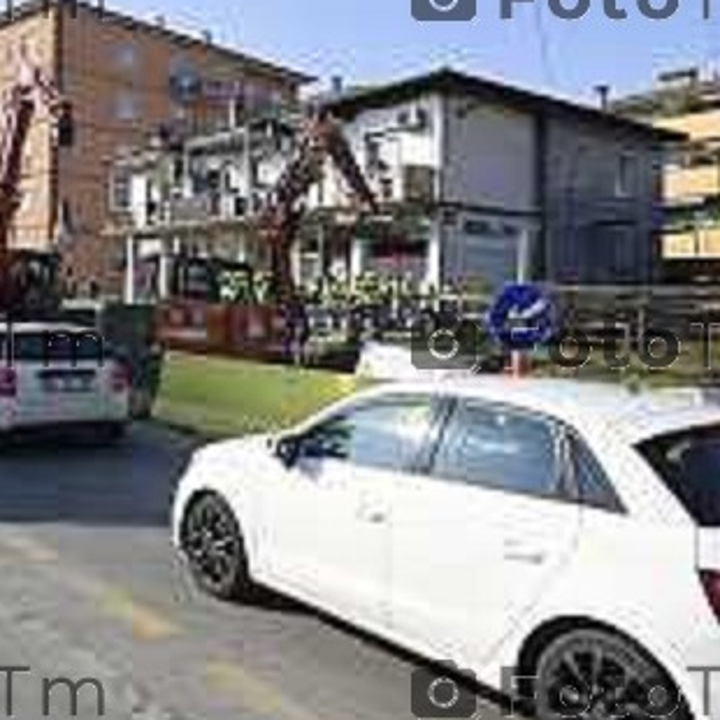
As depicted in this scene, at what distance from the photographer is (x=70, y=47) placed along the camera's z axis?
61.7 m

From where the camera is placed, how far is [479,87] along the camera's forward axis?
36961 mm

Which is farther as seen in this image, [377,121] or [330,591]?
[377,121]

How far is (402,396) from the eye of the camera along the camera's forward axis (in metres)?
6.59

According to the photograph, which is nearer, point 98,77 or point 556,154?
point 556,154

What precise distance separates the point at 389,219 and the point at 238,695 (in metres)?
31.3

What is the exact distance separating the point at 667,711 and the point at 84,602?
3676mm

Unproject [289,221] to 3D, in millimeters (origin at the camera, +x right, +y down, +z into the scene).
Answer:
(-1394, -2719, 25773)

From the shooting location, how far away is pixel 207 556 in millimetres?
7727

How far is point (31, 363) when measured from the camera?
531 inches

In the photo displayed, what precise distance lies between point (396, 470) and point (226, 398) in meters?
10.7

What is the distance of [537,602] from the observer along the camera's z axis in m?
5.51

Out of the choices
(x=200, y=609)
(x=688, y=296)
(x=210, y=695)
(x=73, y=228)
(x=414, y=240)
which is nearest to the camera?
(x=210, y=695)

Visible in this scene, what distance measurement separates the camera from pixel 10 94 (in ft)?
92.2

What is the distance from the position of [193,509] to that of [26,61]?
2153 cm

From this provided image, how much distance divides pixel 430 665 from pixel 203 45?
213 ft

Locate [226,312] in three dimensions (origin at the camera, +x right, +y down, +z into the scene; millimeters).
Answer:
(-2487, -886, 24427)

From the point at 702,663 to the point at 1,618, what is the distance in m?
3.92

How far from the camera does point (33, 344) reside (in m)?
13.8

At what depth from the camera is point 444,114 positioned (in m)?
36.3

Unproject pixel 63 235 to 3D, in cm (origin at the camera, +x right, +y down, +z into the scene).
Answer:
(-1292, -541, 5679)

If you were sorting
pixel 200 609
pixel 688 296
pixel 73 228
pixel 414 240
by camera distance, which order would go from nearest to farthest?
pixel 200 609, pixel 688 296, pixel 414 240, pixel 73 228
